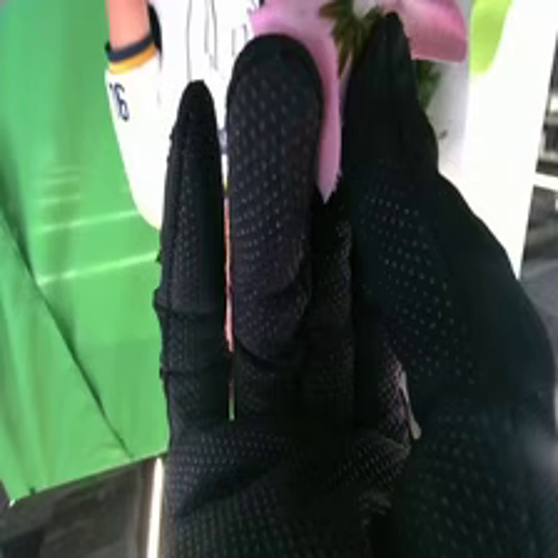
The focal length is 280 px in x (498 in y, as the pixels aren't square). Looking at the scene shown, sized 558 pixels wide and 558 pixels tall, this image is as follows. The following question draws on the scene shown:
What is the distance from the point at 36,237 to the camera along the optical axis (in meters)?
1.124

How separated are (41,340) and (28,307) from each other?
0.097m

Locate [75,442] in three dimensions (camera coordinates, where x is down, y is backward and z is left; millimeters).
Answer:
(460, -1380, 1018)

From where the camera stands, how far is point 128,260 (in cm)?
129.9

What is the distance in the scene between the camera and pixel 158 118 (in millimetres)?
658

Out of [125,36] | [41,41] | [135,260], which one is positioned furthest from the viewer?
[135,260]

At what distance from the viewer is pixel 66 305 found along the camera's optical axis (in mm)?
1247

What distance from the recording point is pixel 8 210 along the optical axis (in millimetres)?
1057

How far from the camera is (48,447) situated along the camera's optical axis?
134.3cm

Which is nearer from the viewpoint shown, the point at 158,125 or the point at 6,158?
the point at 158,125

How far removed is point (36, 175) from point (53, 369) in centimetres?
52.5

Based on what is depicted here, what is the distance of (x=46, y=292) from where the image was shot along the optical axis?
1.203 m

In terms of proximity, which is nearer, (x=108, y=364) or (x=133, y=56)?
(x=133, y=56)

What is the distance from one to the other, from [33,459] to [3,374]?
27.5 cm

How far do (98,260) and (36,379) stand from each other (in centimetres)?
42.7

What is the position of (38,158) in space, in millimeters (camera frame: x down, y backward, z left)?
(-251, -1045, 911)

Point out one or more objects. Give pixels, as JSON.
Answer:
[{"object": "pink flower", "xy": [434, 28]}]

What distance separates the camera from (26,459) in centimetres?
132.5
